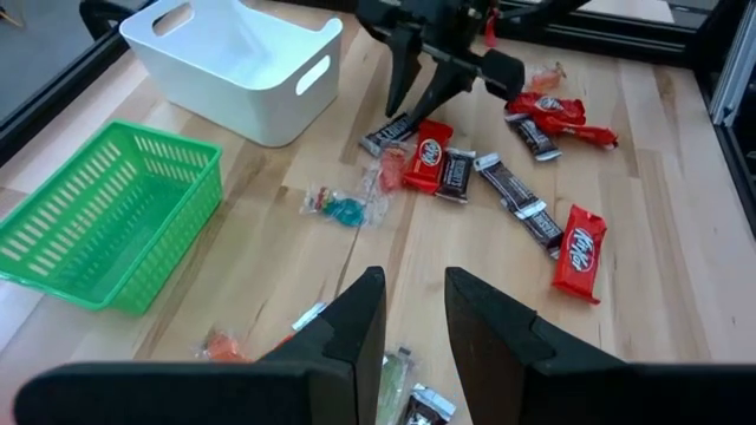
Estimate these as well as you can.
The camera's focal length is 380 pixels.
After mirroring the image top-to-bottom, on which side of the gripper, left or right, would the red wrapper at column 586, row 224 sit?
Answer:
right
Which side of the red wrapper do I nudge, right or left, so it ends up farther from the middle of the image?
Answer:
left
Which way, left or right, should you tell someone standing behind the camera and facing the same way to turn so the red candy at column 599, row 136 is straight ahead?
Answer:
right
